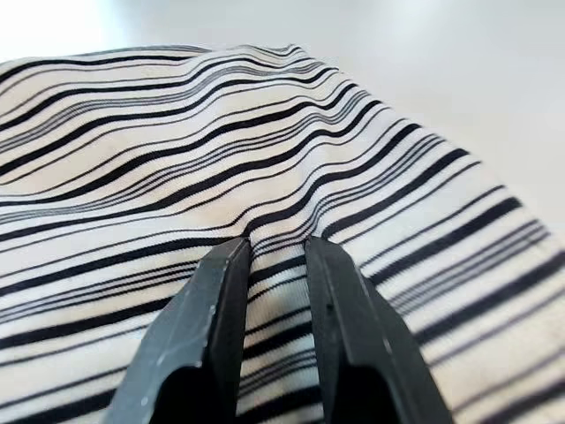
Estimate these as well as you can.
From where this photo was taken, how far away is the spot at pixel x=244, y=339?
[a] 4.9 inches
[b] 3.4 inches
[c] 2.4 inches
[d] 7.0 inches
b
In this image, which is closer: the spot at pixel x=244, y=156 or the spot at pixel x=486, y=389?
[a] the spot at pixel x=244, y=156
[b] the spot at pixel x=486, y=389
b
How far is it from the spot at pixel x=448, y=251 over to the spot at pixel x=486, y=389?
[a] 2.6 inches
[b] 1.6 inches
b
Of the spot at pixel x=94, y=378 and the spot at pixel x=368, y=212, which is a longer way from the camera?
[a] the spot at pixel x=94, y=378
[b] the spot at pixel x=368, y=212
b
